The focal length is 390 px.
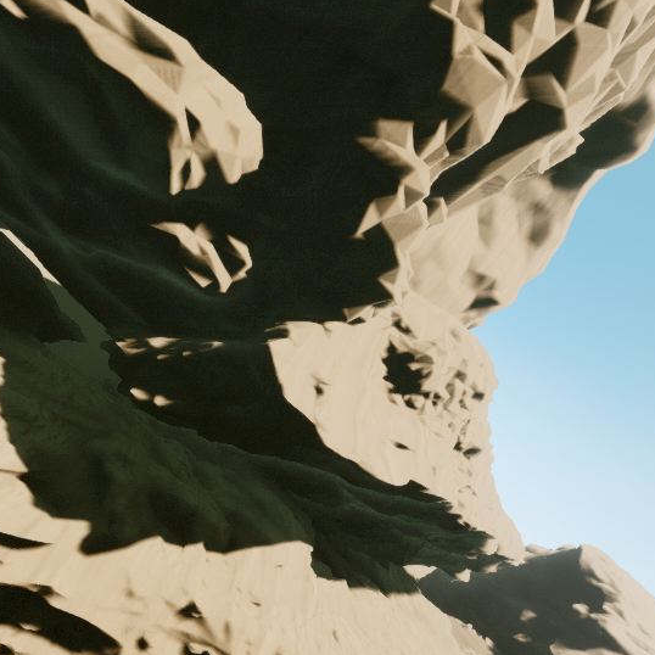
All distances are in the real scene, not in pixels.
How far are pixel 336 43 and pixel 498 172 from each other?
30.9ft

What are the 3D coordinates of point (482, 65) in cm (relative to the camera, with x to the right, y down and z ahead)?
(474, -802, 1194)

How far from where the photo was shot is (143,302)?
15.8m

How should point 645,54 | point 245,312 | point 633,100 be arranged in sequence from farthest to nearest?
point 633,100 > point 645,54 > point 245,312

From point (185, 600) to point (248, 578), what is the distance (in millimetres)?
2481

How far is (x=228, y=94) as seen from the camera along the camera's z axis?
988 cm

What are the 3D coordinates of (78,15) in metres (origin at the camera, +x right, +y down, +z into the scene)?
(-5.72, -7.17, 8.85)

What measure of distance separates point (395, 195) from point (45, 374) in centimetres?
1425

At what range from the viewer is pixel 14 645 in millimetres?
9044

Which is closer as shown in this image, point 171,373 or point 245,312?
point 171,373

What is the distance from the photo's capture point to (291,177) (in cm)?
1310

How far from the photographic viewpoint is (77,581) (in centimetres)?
949

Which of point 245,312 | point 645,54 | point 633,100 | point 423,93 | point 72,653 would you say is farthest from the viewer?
point 633,100

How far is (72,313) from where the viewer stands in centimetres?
7615

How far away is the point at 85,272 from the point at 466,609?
227ft

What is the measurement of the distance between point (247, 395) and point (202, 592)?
576 centimetres

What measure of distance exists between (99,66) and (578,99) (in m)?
16.4

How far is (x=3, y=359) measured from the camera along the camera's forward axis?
1334 centimetres

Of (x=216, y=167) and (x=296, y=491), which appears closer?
(x=216, y=167)

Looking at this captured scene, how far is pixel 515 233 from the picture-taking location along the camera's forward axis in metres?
27.8

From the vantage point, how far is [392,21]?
11756 mm

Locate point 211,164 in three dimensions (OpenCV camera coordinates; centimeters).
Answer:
(-335, -468, 1115)

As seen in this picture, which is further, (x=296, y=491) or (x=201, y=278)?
(x=296, y=491)
